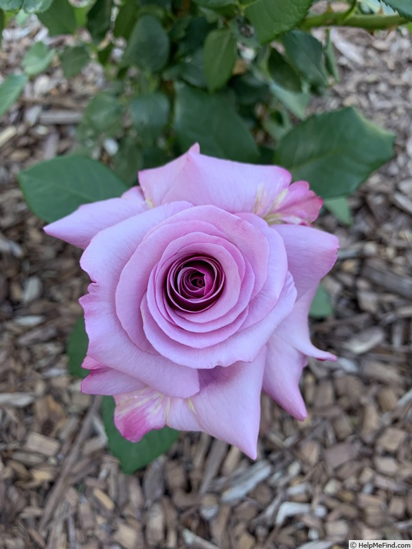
how far is the dried wood piece at (68, 466) from the outer rose petal at (202, 409) in real life
(Unit: meters)
Answer: 0.188 m.
How wide must the gripper open to fit around the rose petal at (105, 311) in meters?
Answer: 0.053 m.
whats closer to the camera the dried wood piece at (68, 466) or the rose petal at (105, 311)
Answer: The rose petal.
What's the grasp width for the green leaf at (335, 151) in meters?
Answer: 0.038 m.
Can you tell me which is farther away, the outer rose petal at (202, 409) or the green leaf at (335, 151)?
Answer: The green leaf.
